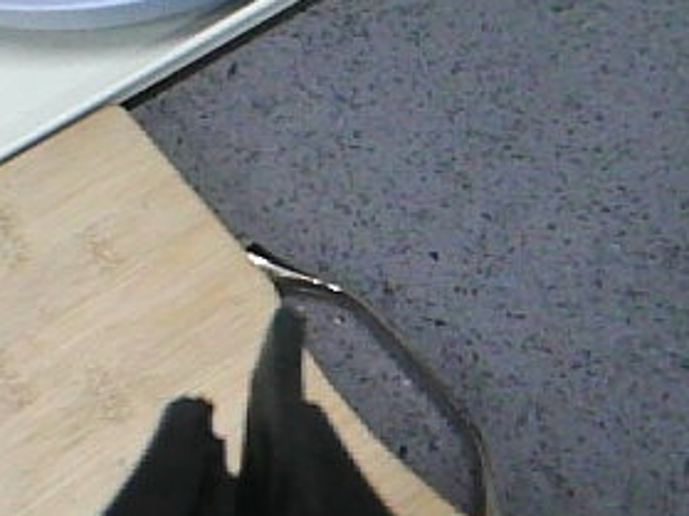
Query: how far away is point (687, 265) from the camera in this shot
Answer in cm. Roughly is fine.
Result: Measured from the camera, point (687, 265) is 34 cm away.
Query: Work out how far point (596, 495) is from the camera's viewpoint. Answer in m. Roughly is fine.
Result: Measured from the camera, point (596, 495) is 0.31 m away.
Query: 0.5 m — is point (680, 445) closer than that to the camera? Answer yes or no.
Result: yes
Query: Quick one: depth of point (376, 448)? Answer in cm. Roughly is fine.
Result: Point (376, 448) is at a depth of 30 cm.
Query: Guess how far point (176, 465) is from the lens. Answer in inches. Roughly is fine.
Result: Point (176, 465) sits 4 in from the camera.
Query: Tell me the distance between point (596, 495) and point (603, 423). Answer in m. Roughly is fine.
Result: A string stretched from point (596, 495) to point (603, 423) would measure 0.02 m.
